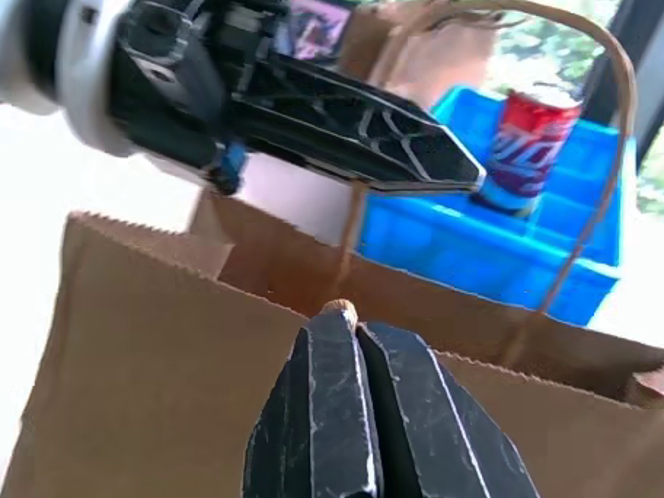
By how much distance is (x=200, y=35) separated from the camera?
0.159 m

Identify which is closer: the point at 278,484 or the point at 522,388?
the point at 278,484

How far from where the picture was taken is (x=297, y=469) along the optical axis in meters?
0.060

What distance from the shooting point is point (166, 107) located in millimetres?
164

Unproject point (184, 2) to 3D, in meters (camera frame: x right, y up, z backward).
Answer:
(-0.040, 0.067, -0.156)

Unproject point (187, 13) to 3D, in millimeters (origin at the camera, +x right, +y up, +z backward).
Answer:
(-39, 63, -154)

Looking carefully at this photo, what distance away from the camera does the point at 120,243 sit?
14.2 cm

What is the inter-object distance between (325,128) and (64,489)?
0.412ft

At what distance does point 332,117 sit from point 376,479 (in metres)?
0.131

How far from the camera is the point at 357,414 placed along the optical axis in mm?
66

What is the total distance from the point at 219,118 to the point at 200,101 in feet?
0.035

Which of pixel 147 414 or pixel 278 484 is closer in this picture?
pixel 278 484

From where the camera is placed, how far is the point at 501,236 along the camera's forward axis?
395 millimetres

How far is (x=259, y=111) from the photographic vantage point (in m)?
0.175

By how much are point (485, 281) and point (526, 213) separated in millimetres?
88

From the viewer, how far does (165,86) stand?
15.6cm

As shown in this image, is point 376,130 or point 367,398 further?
point 376,130

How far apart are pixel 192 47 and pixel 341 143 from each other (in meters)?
0.050

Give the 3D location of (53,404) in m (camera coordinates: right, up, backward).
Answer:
(-0.075, -0.041, -0.149)

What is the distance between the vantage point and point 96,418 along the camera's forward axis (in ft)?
0.480
